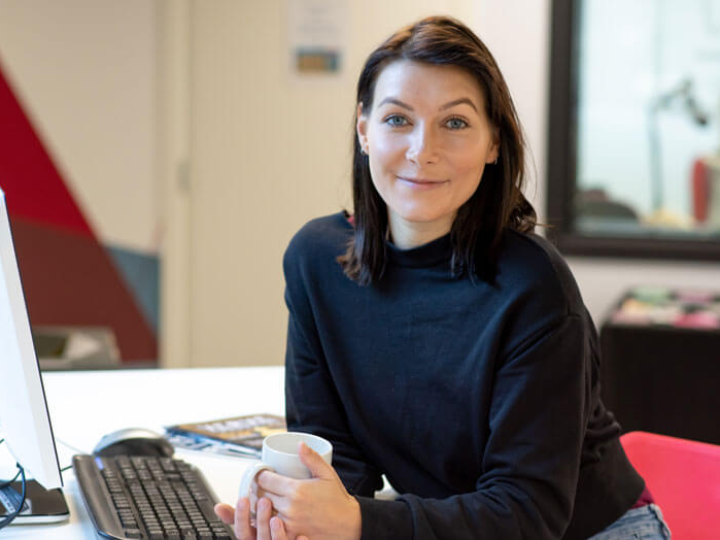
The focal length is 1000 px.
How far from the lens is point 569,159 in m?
3.99

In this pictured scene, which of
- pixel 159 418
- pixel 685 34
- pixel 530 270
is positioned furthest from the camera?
pixel 685 34

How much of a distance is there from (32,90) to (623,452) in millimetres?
3536

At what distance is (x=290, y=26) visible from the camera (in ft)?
14.4

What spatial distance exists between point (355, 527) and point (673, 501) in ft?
2.08

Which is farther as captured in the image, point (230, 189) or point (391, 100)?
point (230, 189)

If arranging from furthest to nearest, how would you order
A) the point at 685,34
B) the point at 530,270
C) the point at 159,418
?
the point at 685,34 → the point at 159,418 → the point at 530,270

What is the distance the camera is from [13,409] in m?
1.11

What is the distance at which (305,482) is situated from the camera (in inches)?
43.6

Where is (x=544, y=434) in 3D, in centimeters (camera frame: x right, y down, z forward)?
(23, 20, 124)

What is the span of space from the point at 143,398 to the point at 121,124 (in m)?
2.71

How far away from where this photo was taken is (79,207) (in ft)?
14.6

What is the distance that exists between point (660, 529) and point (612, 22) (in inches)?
114

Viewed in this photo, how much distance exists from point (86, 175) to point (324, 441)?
11.6ft

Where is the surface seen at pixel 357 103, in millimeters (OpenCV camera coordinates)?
(-3, -241, 1453)

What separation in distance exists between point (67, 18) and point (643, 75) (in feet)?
7.99

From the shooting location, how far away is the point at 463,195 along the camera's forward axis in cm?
136

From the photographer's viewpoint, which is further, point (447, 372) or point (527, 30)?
point (527, 30)

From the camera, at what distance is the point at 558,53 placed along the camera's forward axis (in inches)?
155

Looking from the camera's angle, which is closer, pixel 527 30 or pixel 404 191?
pixel 404 191

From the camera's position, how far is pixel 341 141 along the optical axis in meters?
4.38

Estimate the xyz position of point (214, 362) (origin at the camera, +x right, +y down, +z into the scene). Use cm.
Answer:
(-66, 42, 459)

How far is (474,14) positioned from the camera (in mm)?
3971
